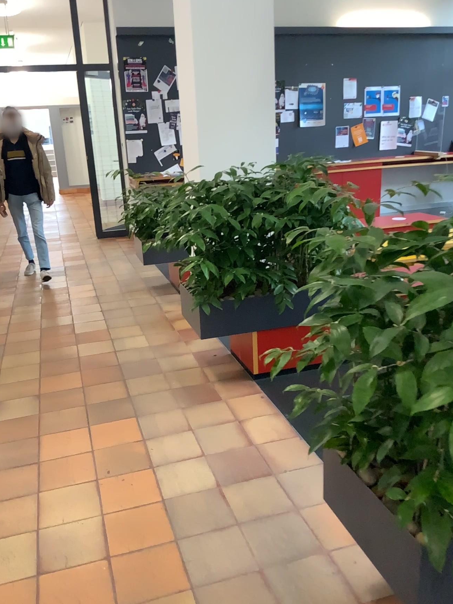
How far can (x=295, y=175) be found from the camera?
3.29 m

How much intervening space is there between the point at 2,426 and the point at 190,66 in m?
2.58

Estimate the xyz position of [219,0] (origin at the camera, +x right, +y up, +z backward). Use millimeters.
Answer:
(-46, 2002, -3676)

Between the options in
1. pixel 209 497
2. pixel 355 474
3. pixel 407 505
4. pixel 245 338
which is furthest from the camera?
pixel 245 338

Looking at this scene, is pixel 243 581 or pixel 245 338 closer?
pixel 243 581

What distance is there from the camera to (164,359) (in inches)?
147

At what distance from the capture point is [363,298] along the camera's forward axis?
132cm

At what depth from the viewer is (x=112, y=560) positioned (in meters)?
2.01

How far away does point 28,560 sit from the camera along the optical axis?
6.65ft

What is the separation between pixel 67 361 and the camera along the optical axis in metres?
3.77

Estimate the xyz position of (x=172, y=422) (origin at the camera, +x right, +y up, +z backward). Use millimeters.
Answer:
(-287, -636, -2955)

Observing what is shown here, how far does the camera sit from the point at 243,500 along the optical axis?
2.31m

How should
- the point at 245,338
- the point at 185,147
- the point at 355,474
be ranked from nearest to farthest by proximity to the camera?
the point at 355,474 < the point at 245,338 < the point at 185,147

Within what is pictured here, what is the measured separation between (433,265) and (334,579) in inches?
45.5

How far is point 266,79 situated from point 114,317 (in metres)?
2.19

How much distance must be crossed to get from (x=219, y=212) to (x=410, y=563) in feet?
6.85

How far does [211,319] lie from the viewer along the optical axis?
331 centimetres

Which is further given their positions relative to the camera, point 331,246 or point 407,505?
point 331,246

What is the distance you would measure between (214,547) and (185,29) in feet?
10.4

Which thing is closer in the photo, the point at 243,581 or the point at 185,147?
the point at 243,581

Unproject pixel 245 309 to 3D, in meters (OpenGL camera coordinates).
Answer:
(0.11, -0.04, -3.31)

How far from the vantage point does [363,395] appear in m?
1.12

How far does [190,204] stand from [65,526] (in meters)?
1.80
